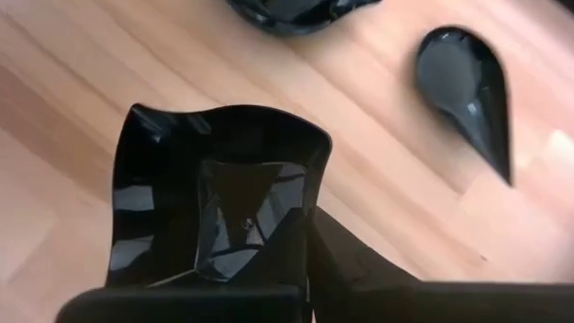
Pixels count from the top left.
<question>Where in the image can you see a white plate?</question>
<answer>This image doesn't seem to have a white plate in it.</answer>
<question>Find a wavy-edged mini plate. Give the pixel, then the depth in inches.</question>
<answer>(214,199), 5.8 inches</answer>
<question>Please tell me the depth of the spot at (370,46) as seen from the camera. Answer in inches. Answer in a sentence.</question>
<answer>The camera's distance to the spot at (370,46) comes out to 7.6 inches.</answer>
